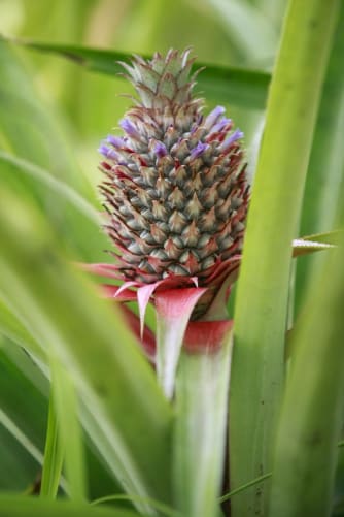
the green leaf at (207, 78)/the pineapple closer to camera = the pineapple
required jaw opening for the pineapple = 7.7 cm
the pineapple max extent = 14.1 cm
